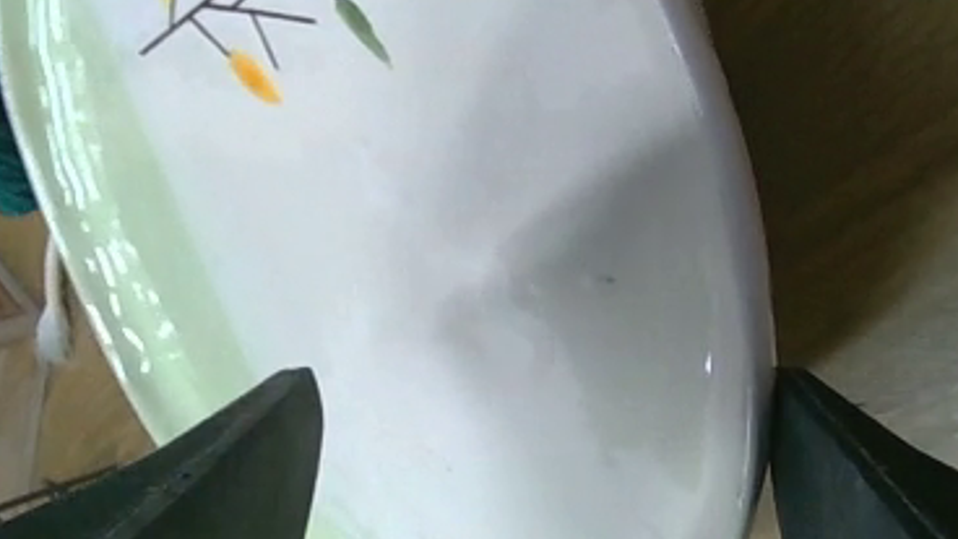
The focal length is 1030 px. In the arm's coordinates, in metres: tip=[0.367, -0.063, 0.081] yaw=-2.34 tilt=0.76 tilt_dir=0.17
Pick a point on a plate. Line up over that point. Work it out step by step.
Plate: at (363, 89)
Spot straight below the gripper: (640, 321)
Offset right in the image: about -0.065 m
Offset up in the image: about 0.027 m
Image right, in the arm's axes = (cos(yaw), sin(yaw)) = (cos(-2.34), sin(-2.34)) = (-0.696, -0.718)
Image up, in the arm's axes = (-sin(yaw), cos(yaw)) = (0.718, -0.696)
Move = offset right * image right + offset up * image up = -0.065 * (-0.696, -0.718) + 0.027 * (0.718, -0.696) = (0.065, 0.028) m
Target = tip + move = (0.367, -0.063) + (0.065, 0.028) = (0.432, -0.035) m
Length of the move = sqrt(0.065^2 + 0.028^2) = 0.071 m
Lined up already (within 0.02 m)? 0.071 >= 0.02, so no
